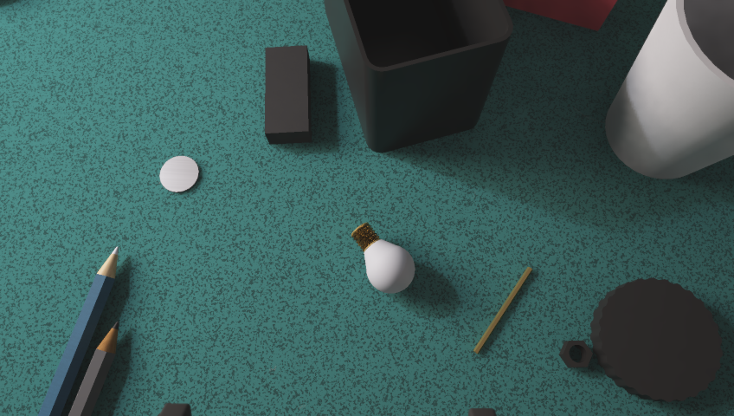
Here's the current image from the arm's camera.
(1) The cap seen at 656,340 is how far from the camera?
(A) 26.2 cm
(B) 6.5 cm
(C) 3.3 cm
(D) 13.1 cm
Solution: A
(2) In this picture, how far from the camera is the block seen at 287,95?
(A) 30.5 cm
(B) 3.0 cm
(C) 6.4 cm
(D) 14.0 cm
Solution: A
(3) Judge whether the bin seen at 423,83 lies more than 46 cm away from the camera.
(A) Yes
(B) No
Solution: B
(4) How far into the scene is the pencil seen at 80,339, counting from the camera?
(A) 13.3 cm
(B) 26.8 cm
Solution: B
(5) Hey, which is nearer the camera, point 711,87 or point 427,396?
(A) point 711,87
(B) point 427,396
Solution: A
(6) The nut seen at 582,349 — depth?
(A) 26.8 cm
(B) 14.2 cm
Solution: A
